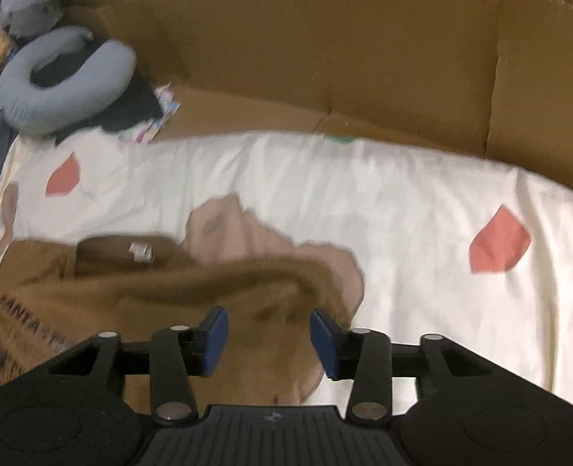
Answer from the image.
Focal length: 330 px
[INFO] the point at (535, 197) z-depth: 258 mm
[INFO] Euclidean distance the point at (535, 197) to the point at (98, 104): 612 mm
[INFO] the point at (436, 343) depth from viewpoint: 87 mm
